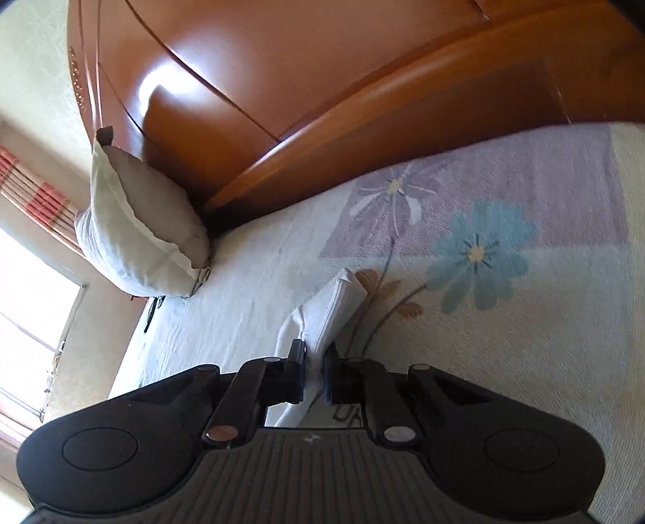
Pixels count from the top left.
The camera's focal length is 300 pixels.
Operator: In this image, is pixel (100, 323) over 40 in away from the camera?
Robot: yes
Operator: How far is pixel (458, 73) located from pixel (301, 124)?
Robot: about 6.4 in
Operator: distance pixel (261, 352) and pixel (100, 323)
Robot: about 95.7 in
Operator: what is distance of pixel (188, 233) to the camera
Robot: about 20.8 in
